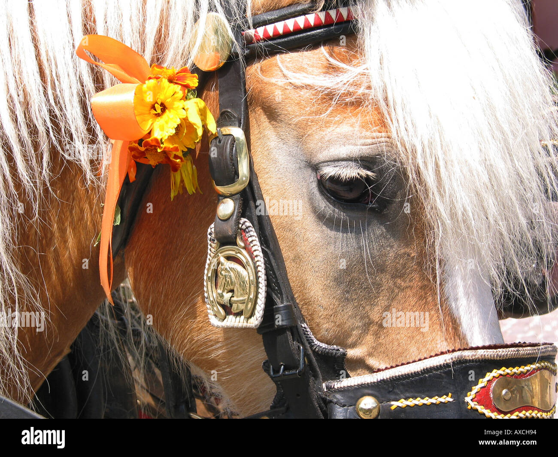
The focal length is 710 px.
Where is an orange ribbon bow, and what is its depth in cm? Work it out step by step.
Position in the image: (118, 126)
Edge pixels: (109, 300), (122, 44)
Span in pixels = √((122 − 109)² + (300 − 44)²) = 256 px
Physical span ≈ 17.8 cm
Distance from the camera = focal length × physical span ÷ span in pixels = 710 × 17.8 ÷ 256 = 49.4 cm
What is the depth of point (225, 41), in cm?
50.8
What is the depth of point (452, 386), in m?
0.475
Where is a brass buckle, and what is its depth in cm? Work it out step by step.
Position in the image: (241, 162)
Edge pixels: (235, 194), (238, 127)
Span in pixels = √((238 − 235)² + (194 − 127)²) = 67 px
Physical span ≈ 4.7 cm
Distance from the camera = focal length × physical span ÷ span in pixels = 710 × 4.7 ÷ 67 = 49.8 cm
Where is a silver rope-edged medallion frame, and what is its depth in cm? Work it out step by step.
Position in the image: (235, 280)
Edge pixels: (235, 327), (241, 218)
Span in pixels = √((241 − 235)² + (327 − 218)²) = 109 px
Physical span ≈ 7.7 cm
Distance from the camera = focal length × physical span ÷ span in pixels = 710 × 7.7 ÷ 109 = 50.2 cm
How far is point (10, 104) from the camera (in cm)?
50.6
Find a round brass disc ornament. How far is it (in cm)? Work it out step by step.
Position in the image: (212, 43)
Edge pixels: (209, 71), (216, 13)
Span in pixels = √((216 − 209)² + (71 − 13)²) = 58 px
Physical span ≈ 4.2 cm
Distance from the camera = focal length × physical span ÷ span in pixels = 710 × 4.2 ÷ 58 = 51.4 cm
